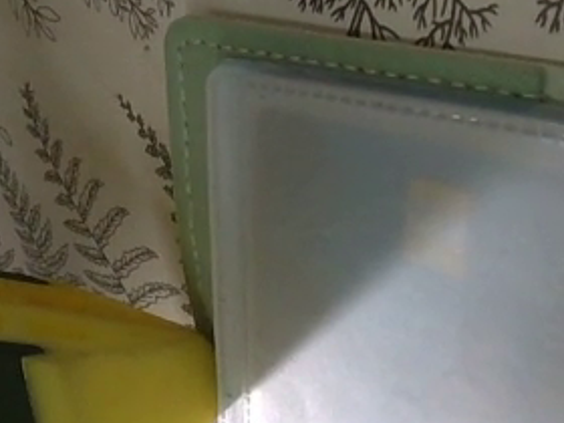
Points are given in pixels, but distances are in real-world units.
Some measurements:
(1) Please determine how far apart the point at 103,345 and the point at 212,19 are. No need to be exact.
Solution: About 2 inches
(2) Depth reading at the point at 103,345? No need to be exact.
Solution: About 5 inches
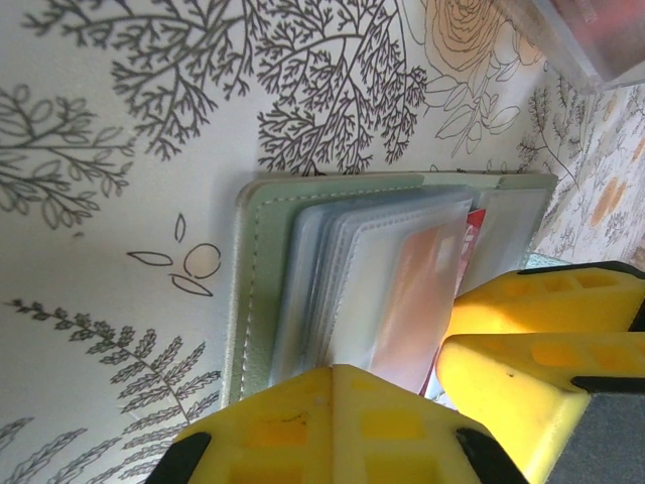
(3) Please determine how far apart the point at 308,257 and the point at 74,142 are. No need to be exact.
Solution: About 2 inches
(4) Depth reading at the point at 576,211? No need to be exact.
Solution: About 10 inches
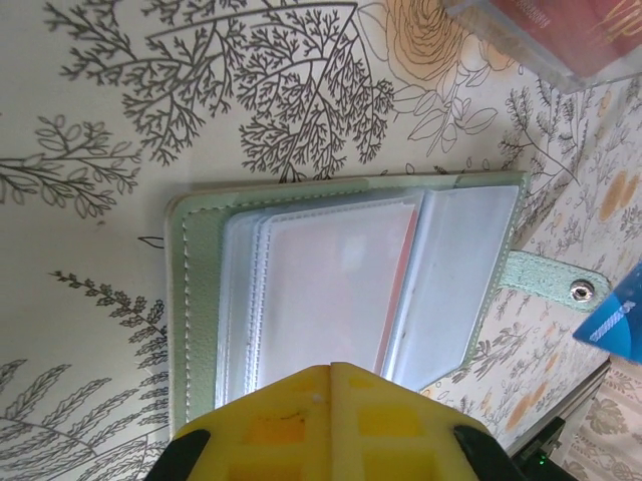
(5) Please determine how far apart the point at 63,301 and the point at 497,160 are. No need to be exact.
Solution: About 6 inches
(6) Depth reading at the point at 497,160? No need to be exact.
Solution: About 6 inches
